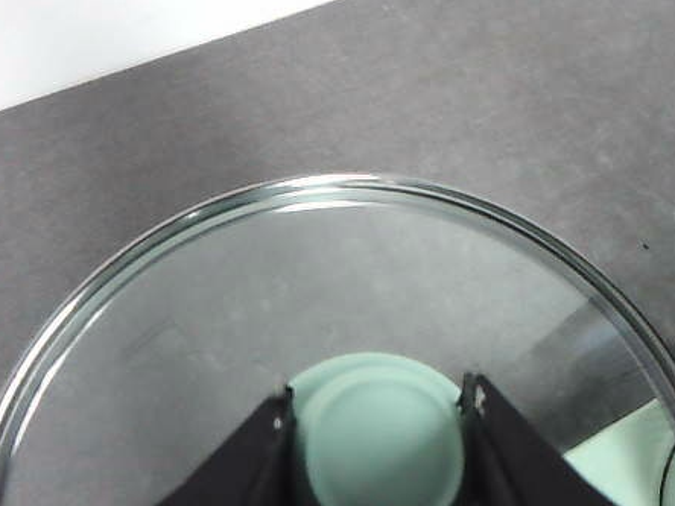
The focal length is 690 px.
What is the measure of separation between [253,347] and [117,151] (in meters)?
0.173

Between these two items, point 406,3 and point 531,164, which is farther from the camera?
point 406,3

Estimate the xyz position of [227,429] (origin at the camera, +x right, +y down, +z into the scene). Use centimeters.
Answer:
(-6.1, 9.9, 39.3)

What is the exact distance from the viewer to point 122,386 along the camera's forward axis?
39.5 centimetres

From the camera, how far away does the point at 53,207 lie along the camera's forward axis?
1.480 feet

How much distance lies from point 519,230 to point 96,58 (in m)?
0.395

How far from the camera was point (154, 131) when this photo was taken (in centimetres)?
48.0

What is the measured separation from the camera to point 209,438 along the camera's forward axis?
39.5 cm

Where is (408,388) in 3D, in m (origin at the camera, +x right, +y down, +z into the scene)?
(0.011, 0.022, 0.110)

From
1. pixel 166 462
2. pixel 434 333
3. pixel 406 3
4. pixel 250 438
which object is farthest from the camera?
pixel 406 3

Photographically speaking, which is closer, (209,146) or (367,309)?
(367,309)

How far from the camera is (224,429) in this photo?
393 millimetres

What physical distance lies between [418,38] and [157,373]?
0.315 m

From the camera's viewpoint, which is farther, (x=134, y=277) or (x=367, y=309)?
(x=367, y=309)

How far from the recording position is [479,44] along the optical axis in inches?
20.79

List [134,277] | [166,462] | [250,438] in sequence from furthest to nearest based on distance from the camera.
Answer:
[166,462] → [134,277] → [250,438]

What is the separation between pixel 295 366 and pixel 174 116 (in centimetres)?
20.3

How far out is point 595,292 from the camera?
0.542ft

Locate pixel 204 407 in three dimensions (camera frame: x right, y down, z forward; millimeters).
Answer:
(-75, 87, 397)

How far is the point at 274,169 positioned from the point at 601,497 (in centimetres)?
40.6

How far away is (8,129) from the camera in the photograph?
0.476 meters

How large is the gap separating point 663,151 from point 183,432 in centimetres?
37.9

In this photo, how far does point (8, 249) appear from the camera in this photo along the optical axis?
0.437 m
